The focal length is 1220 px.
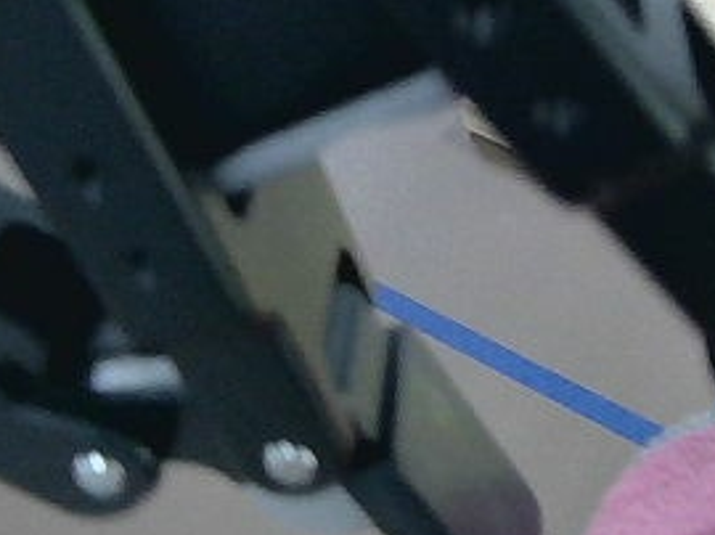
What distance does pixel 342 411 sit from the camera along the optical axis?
0.12 m

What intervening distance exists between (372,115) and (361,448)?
4.2 centimetres

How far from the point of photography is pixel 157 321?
0.349 feet

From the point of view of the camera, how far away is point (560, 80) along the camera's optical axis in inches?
3.37

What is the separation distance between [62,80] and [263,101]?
1.5 centimetres

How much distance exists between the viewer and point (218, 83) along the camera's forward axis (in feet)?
0.31

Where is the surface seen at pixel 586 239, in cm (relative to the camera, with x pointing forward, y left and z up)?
(46.5, -8.8, 1.1)

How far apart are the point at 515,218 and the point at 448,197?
3.0 cm

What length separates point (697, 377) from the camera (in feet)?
1.36

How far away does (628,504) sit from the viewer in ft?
0.61

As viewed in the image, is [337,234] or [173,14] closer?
[173,14]

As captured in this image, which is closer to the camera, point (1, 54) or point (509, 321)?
point (1, 54)

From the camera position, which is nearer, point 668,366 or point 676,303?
point 676,303

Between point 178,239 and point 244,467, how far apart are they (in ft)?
0.10

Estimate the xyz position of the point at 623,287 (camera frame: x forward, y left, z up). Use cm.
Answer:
(44.6, -9.8, -0.7)

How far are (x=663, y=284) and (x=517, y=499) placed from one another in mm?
64

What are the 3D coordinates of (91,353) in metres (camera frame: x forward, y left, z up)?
(0.124, 0.026, -0.009)

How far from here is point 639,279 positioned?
1.468ft

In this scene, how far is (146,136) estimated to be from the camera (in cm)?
9.4

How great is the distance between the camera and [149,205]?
0.10m

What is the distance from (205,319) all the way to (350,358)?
0.083 ft

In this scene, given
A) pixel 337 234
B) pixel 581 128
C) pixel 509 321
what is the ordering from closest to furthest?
pixel 581 128 < pixel 337 234 < pixel 509 321

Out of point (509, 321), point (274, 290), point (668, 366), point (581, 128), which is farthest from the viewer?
point (509, 321)
